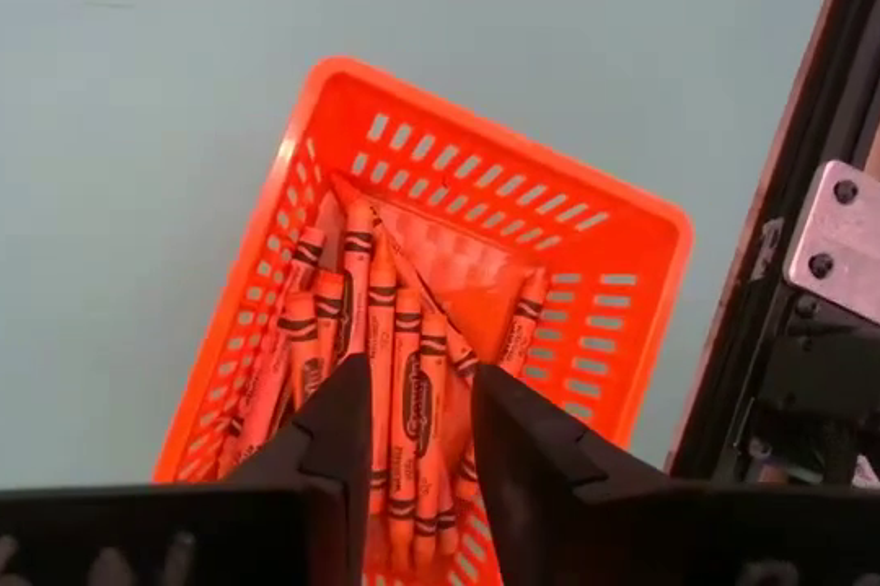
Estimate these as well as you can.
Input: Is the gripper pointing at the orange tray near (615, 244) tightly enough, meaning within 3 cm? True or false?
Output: false
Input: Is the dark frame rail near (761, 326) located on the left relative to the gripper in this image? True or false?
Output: false
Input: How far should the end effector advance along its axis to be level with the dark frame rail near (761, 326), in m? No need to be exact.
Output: About 0.08 m, forward only.
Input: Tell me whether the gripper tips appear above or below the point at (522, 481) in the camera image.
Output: The gripper tips appear above the point at (522, 481) in the camera image.
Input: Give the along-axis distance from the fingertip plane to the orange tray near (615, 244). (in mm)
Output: 62 mm from the fingertips.
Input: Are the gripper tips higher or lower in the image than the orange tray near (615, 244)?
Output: In the image, the gripper tips appear lower than the orange tray near (615, 244).
